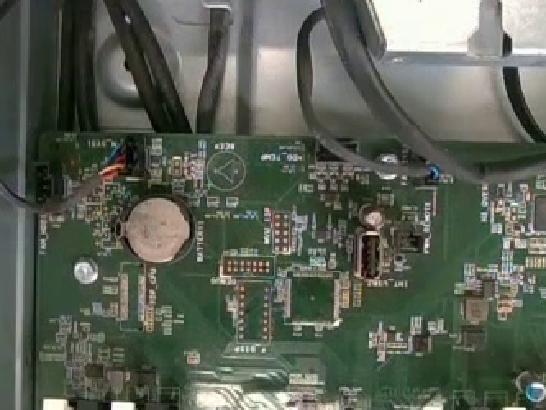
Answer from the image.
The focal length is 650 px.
less depth (the point at 507,51 vs the point at 477,130):
The point at 507,51.
the point at 0,287 depth (from camera):
19.1 cm.
spatial distance the point at 158,289 to the point at 507,51:
13.0 cm.
the point at 436,23 z-depth:
12.1 cm.
direct distance the point at 38,222–the point at 436,23:
14.3 cm.
